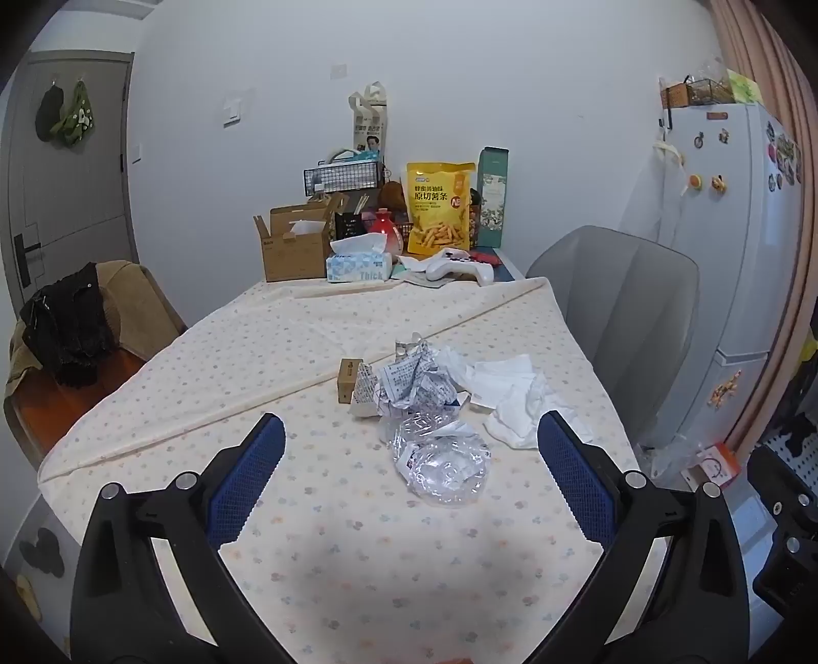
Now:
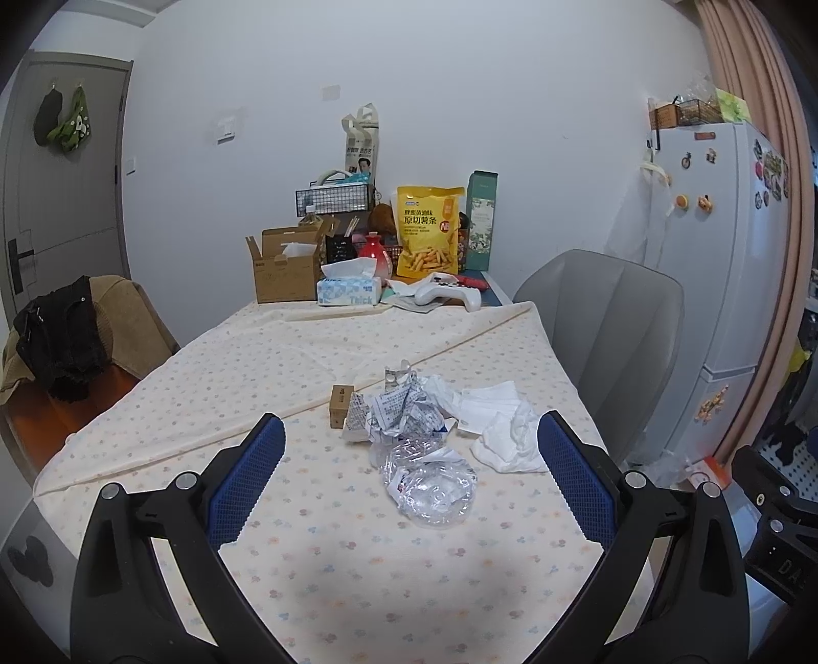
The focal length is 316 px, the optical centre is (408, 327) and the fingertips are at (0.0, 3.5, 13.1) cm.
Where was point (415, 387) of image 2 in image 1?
[426, 358]
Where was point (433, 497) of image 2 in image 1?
[445, 474]
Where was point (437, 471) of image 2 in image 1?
[449, 446]
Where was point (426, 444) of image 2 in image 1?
[438, 417]
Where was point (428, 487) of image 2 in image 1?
[439, 463]
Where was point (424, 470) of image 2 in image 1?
[435, 445]
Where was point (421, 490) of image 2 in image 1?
[431, 466]
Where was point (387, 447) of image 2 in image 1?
[396, 421]
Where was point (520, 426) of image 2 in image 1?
[536, 400]
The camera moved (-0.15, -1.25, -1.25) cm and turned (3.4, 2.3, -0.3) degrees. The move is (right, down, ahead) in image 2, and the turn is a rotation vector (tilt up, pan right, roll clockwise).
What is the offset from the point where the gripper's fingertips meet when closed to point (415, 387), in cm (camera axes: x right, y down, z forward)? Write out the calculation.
Match in image 1: (426, 358)
Lens distortion: too large to triangulate
Estimated depth ≈ 29.5 cm
Right of the camera = (x - centre x) * depth / focal length = (415 - 408) * 29.5 / 316 = 0.7 cm
Down from the camera = (y - centre y) * depth / focal length = (387 - 327) * 29.5 / 316 = 5.6 cm
From the fingertips = (right, down, depth) - fingertips = (0.7, 5.6, 29.5) - (0.0, 3.5, 13.1) = (0.7, 2.1, 16.4) cm
Between the fingers? no
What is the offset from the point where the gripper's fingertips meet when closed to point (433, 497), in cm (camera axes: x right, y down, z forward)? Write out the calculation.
Match in image 1: (445, 474)
Lens distortion: too large to triangulate
Estimated depth ≈ 24.7 cm
Right of the camera ≈ 2.2 cm
Down from the camera ≈ 14.9 cm
From the fingertips = (right, down, depth) - fingertips = (2.2, 14.9, 24.7) - (0.0, 3.5, 13.1) = (2.2, 11.4, 11.6) cm
Between the fingers? no
